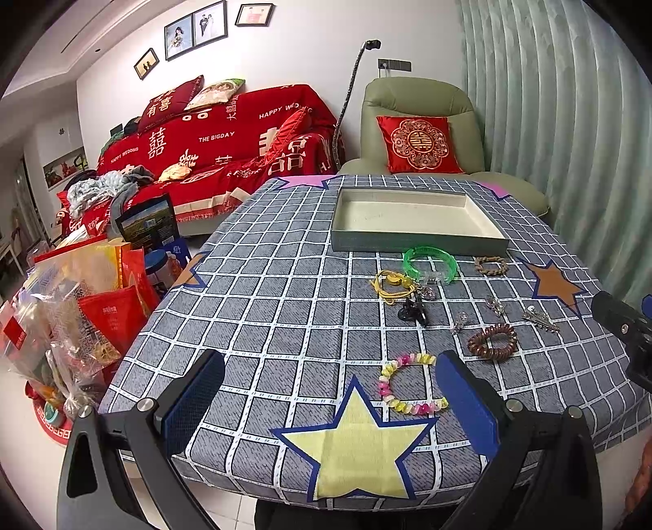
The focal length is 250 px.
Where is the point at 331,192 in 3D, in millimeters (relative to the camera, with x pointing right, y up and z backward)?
(8, 214, -595)

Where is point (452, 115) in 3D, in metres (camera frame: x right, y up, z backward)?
(0.754, 0.996, -1.159)

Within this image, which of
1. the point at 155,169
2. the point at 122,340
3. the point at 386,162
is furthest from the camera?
the point at 155,169

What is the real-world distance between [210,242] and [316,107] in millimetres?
1533

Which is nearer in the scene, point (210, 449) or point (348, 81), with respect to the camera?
point (210, 449)

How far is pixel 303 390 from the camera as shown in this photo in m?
0.205

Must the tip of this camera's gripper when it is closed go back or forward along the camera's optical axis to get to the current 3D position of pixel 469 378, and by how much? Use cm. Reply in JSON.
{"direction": "back", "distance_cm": 5.2}

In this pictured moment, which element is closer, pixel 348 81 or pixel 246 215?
pixel 246 215

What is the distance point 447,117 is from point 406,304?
147.0 centimetres

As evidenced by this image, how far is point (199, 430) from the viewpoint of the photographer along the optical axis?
0.167m

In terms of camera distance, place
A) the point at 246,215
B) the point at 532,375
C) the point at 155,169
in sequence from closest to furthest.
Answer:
the point at 532,375
the point at 246,215
the point at 155,169

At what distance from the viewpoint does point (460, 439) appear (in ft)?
0.498

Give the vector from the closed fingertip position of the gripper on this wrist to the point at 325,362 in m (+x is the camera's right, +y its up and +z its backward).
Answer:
(-0.003, -0.043, -0.096)

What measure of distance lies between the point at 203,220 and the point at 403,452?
146.0 cm

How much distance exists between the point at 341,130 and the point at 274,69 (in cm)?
76.8

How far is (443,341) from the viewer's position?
0.769ft

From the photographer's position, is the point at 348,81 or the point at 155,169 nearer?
the point at 348,81

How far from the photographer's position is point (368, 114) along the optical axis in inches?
49.08

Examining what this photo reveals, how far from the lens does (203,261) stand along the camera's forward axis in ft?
1.244

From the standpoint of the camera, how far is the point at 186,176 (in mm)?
1486

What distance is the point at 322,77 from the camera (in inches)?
57.22

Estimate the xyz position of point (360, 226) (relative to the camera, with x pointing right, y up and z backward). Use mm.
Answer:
(55, 91, -431)

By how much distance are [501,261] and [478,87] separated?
66.00 inches

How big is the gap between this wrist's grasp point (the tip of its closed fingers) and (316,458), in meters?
0.103

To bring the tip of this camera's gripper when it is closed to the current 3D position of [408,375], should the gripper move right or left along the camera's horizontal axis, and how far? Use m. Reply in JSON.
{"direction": "right", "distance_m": 0.072}

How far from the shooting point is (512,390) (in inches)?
6.94

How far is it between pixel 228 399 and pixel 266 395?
3.6 cm
